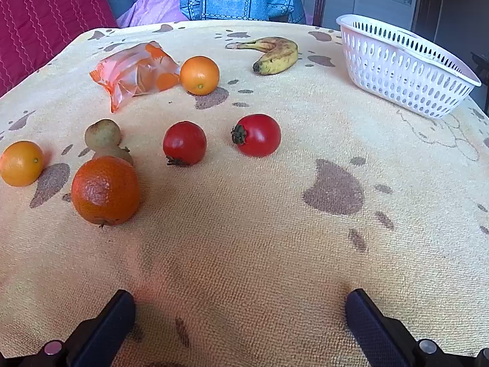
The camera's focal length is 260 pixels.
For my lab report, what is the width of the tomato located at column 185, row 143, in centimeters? 3 centimeters
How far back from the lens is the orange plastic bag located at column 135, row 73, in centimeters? 20 centimeters
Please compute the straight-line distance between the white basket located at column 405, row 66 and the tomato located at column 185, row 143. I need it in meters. 0.20 meters
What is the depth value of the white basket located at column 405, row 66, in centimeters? 17 centimeters
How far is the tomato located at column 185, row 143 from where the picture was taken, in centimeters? 15 centimeters
